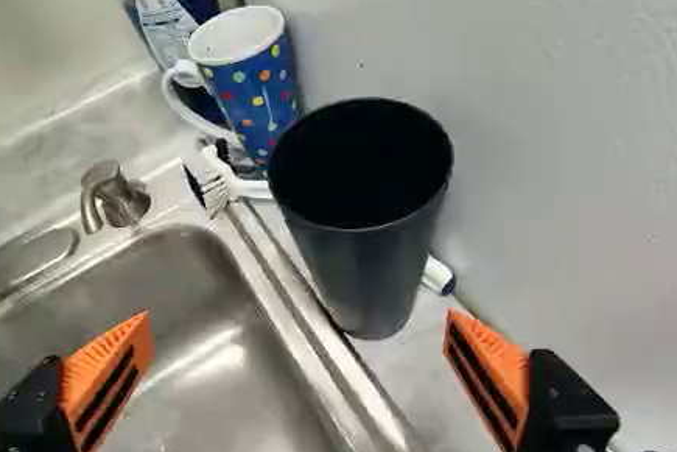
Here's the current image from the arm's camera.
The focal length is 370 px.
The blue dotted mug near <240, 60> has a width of 0.111 metres.
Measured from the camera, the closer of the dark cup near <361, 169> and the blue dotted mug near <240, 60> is the dark cup.
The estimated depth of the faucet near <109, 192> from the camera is 0.393 metres.
